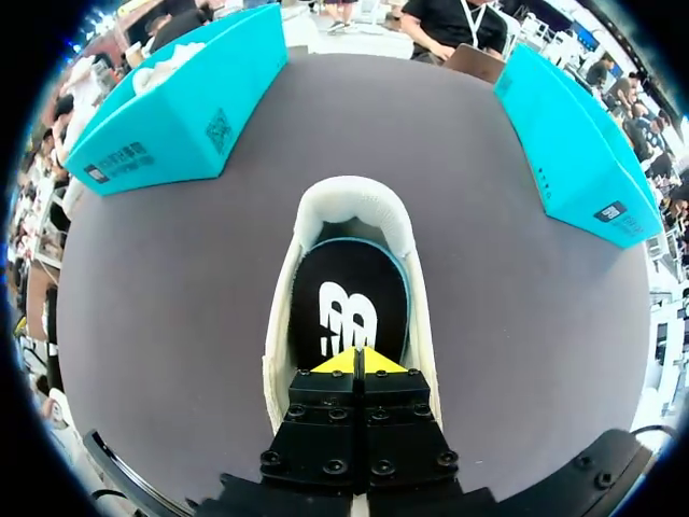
Q: Estimate the camera's range to the spot at pixel x=393, y=93.
A: 260 millimeters.
Q: Roughly how far is the spot at pixel x=380, y=152 from the black insole located at x=349, y=291 in the actual scene?
A: 186 millimeters.
Q: The black insole located at x=349, y=291 and the spot at pixel x=540, y=319: which is further from the camera?
A: The spot at pixel x=540, y=319.
Q: What's the camera depth reading for the spot at pixel x=301, y=123?
A: 234 millimeters.
Q: In terms of depth, which comes first from the camera: the spot at pixel x=334, y=331 or the spot at pixel x=223, y=432?
A: The spot at pixel x=334, y=331.
